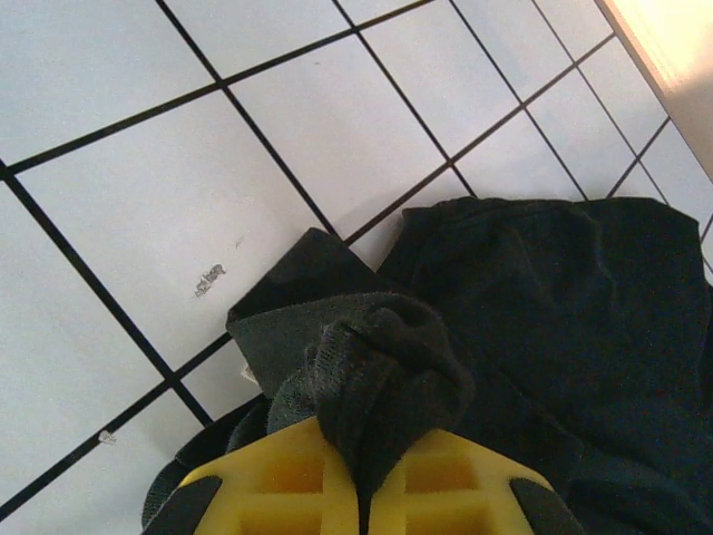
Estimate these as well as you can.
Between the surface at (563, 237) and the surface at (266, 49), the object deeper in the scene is the surface at (563, 237).
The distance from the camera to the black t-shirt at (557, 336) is 26 cm.
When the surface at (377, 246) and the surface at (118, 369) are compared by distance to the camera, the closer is the surface at (118, 369).
